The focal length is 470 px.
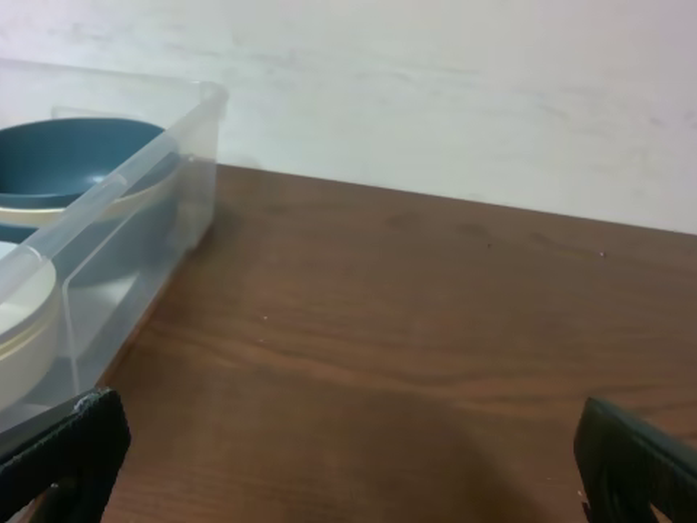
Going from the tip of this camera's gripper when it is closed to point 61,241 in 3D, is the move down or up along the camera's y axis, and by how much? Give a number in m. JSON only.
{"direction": "up", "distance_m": 0.043}

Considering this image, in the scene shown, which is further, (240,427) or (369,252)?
(369,252)

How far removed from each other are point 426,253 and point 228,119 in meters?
0.31

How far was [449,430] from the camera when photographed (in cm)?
30.2

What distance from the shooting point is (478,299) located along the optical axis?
424mm

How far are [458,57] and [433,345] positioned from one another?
335 mm

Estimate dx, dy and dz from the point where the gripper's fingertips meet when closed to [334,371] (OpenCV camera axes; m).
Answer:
(-0.009, 0.043, 0.239)

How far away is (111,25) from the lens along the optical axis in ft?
1.84

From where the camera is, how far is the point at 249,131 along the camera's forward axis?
0.61m

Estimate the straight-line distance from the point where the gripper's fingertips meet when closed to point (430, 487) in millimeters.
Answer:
202

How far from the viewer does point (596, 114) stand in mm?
532

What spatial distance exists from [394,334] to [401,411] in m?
0.08

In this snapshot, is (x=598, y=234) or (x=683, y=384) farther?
(x=598, y=234)

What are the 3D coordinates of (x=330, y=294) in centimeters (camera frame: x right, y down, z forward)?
(-1.6, 2.8, 41.0)

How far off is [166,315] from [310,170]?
318mm

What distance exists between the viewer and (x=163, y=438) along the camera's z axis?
0.904 ft

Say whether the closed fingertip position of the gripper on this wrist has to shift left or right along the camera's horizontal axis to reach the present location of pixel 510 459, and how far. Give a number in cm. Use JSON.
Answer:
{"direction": "right", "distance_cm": 10.0}

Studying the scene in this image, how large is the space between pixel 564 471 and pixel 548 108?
1.327ft

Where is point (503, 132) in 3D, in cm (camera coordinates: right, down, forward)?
(18.3, -15.2, 55.8)

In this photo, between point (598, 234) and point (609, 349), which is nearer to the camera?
point (609, 349)

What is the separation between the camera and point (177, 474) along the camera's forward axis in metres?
0.26

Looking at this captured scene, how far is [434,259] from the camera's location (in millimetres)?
475

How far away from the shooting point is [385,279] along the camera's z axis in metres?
0.44

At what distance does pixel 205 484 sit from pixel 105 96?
0.38 m

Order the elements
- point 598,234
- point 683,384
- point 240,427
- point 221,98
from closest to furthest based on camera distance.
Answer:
point 240,427, point 683,384, point 221,98, point 598,234

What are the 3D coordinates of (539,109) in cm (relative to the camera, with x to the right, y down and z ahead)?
(21.9, -17.4, 53.8)

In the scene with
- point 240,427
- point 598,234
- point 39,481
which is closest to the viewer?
point 39,481
